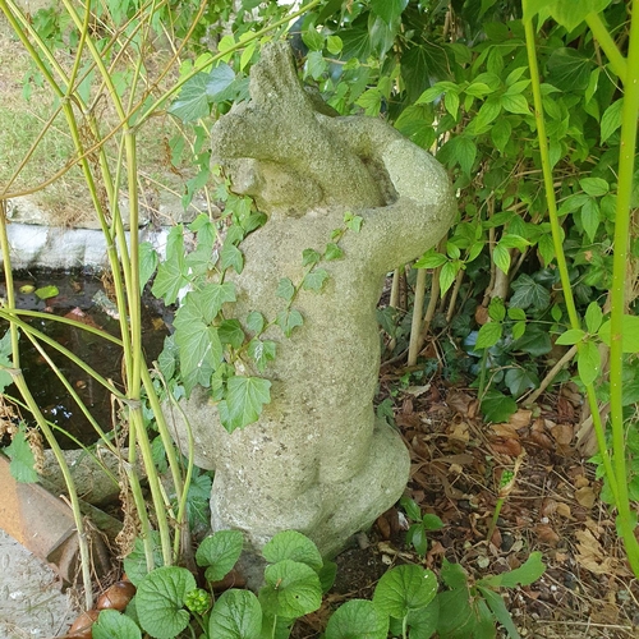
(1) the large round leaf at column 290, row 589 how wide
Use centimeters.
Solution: around 6.6 cm
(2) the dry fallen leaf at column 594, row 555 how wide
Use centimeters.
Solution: around 3.7 cm
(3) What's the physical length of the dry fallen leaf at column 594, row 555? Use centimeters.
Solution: around 7.9 cm
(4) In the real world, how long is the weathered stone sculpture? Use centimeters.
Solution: around 52.2 cm
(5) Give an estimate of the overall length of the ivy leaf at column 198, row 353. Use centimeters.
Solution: around 7.7 cm
